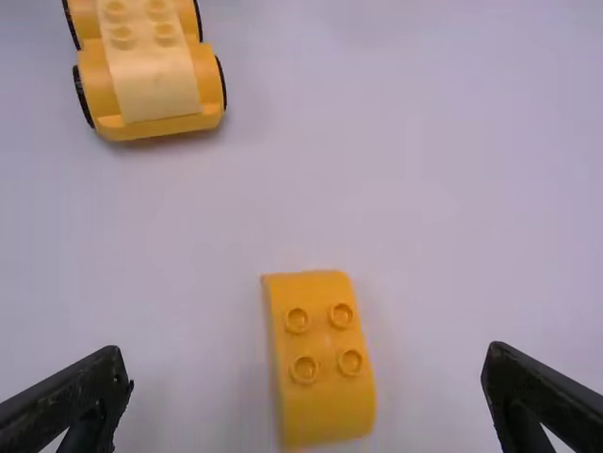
1. Robot, how far are your fingertips from the studded yellow block at (x=323, y=377)?
A: 0.013 m B: 0.028 m
B: 0.028 m
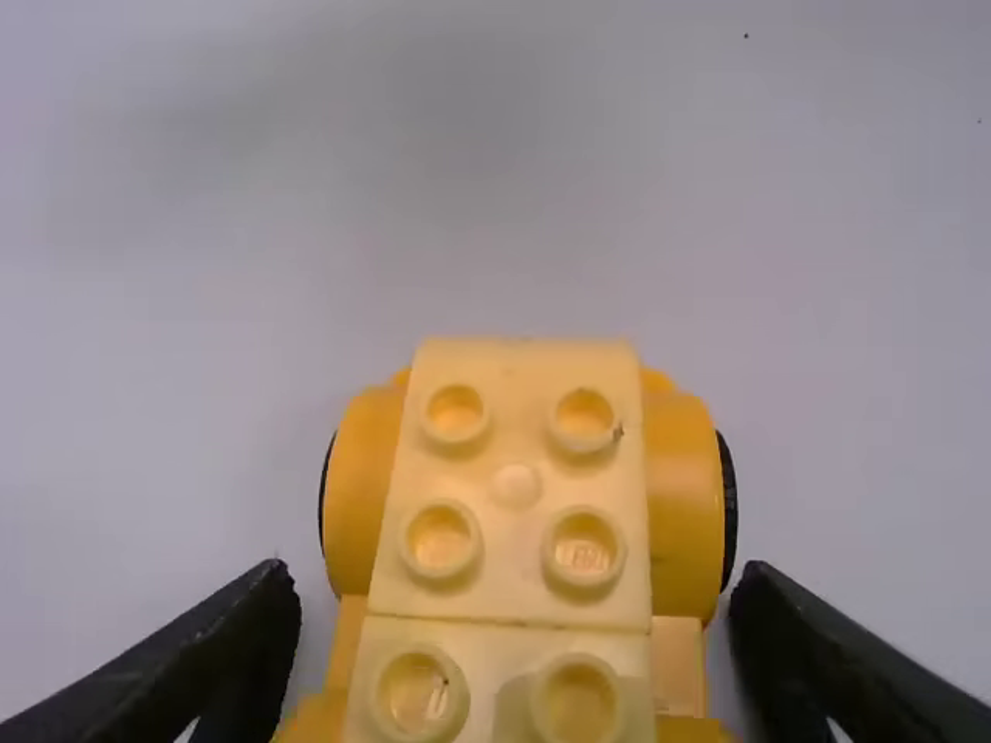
2. Robot, how far are your fingertips from the light yellow block at (x=514, y=522)?
A: 0.014 m B: 0.030 m C: 0.003 m D: 0.006 m
B: 0.030 m
